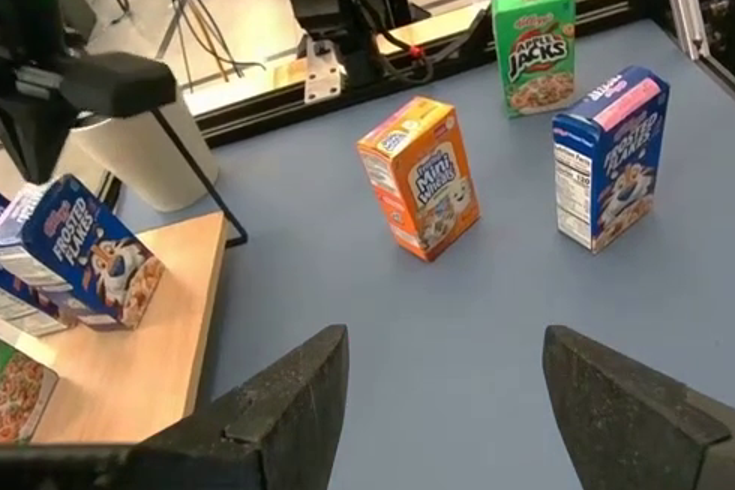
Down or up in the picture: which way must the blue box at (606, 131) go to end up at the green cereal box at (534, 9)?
up
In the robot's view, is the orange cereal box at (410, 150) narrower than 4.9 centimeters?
no
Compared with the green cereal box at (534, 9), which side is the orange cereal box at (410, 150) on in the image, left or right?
left
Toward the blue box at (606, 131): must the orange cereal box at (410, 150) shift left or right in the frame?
right
